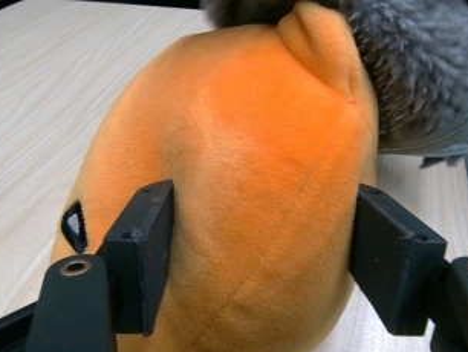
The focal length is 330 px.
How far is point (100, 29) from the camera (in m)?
0.417
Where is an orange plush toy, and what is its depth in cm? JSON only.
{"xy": [242, 118], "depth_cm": 8.8}
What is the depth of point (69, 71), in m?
0.343
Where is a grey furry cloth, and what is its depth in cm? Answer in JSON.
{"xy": [438, 45], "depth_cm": 10.7}
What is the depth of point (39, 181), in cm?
23.1
